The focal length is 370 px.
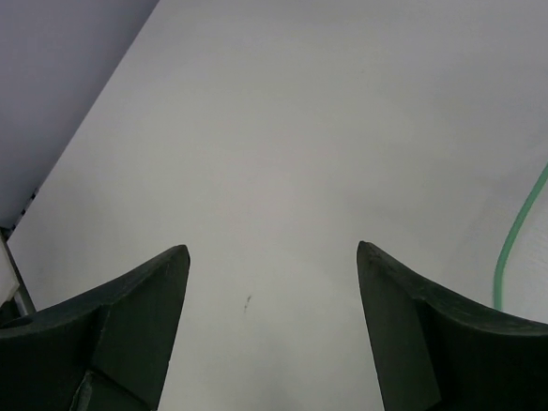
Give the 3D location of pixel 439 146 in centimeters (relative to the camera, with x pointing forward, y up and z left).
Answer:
(24.3, 3.9, -11.1)

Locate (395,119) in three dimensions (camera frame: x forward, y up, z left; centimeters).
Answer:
(26.9, 6.3, -8.9)

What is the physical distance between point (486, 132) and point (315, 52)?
174mm

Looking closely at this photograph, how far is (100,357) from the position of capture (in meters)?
0.081

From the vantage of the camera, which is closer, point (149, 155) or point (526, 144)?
point (526, 144)

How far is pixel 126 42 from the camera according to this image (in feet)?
2.034

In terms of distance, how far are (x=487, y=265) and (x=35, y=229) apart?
21.71 inches

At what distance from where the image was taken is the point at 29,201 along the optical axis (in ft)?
2.020

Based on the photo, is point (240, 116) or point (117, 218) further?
point (117, 218)

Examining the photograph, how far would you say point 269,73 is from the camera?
36.5 cm

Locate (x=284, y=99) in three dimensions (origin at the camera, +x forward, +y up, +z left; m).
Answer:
(0.340, 0.097, -0.010)

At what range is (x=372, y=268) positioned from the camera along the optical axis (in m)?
0.126

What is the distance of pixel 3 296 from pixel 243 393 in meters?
0.406

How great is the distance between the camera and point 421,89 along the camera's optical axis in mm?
266

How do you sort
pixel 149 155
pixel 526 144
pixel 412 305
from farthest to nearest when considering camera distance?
pixel 149 155 → pixel 526 144 → pixel 412 305

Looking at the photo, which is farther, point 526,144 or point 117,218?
point 117,218

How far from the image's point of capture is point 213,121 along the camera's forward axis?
38.5cm

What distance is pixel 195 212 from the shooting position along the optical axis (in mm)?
353

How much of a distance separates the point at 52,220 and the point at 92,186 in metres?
0.085

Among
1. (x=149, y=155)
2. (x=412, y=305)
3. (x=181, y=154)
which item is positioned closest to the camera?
(x=412, y=305)

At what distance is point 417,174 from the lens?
24.6 centimetres

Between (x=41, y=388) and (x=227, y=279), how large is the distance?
9.57 inches

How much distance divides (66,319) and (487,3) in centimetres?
31.8
